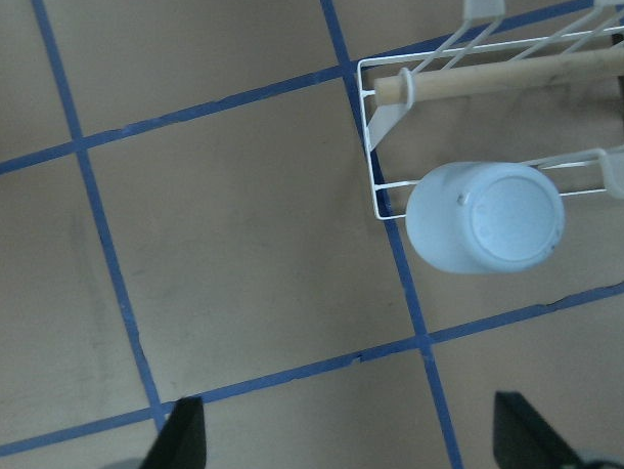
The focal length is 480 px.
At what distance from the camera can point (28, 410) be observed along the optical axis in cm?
41.5

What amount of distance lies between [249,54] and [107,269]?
0.220 metres

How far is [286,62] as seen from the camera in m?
0.402

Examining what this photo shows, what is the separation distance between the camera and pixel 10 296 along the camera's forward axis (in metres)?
0.413

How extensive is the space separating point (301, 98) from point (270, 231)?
0.116 metres

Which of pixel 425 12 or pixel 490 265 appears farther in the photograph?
pixel 425 12

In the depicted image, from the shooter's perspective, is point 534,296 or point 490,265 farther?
point 534,296

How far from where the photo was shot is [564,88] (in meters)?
0.397

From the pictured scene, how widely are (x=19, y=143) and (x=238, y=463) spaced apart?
0.335 m

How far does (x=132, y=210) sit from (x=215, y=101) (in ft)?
0.384

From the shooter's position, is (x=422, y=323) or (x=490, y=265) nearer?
(x=490, y=265)

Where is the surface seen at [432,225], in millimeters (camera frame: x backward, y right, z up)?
(-284, 72, 5)

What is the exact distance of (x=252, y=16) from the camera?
15.80 inches

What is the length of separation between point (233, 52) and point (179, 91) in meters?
0.057

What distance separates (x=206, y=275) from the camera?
0.409 m

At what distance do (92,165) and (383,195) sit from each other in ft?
0.820

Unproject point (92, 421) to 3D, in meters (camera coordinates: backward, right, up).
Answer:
(-0.415, -0.192, -0.163)

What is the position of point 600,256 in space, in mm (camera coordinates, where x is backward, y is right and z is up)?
(-401, 244, -19)

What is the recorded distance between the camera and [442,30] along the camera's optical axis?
0.397 meters

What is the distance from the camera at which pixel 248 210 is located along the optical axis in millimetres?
407

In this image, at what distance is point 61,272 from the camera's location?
0.411m
